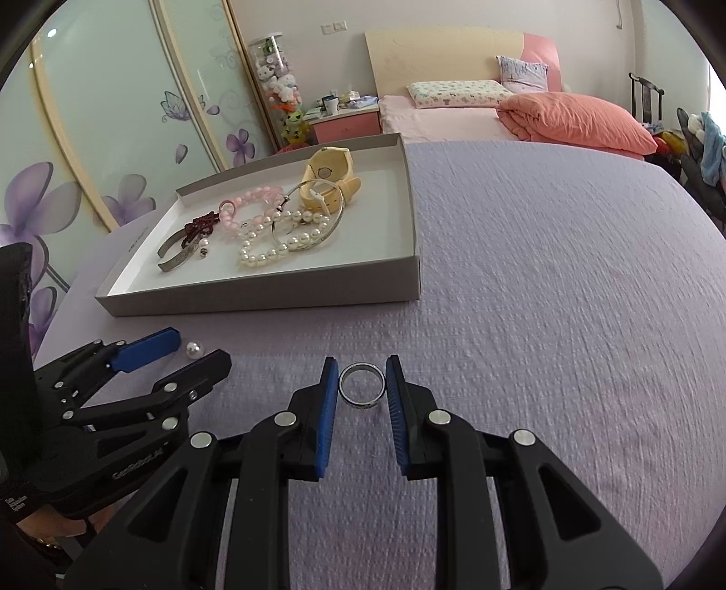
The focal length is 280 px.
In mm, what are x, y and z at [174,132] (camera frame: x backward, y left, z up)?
(-935, 890, 770)

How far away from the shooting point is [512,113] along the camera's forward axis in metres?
1.008

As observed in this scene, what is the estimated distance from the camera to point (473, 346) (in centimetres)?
13.8

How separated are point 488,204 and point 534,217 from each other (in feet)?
0.137

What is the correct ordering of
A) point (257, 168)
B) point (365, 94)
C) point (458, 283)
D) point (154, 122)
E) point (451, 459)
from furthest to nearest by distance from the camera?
point (365, 94) → point (154, 122) → point (257, 168) → point (458, 283) → point (451, 459)

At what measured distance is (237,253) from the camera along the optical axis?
0.717 ft

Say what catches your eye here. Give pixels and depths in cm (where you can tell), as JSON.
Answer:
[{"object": "tray", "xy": [272, 302], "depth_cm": 17.1}, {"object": "silver ring", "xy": [362, 386]}, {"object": "lilac textured cloth", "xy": [545, 295], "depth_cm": 14.7}]

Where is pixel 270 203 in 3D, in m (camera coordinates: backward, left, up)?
(-0.270, 0.095, 0.095)

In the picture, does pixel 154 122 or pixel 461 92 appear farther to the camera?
pixel 461 92

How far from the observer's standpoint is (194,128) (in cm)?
107.2

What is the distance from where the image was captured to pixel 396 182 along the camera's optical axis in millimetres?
251

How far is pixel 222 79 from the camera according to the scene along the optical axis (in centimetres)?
120.8

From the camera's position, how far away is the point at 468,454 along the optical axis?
0.199ft

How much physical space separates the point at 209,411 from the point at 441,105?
1.768 meters

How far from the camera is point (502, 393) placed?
0.118m

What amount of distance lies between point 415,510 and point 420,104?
1779 millimetres

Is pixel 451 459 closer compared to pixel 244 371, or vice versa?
pixel 451 459

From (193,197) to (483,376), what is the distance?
1.343 ft
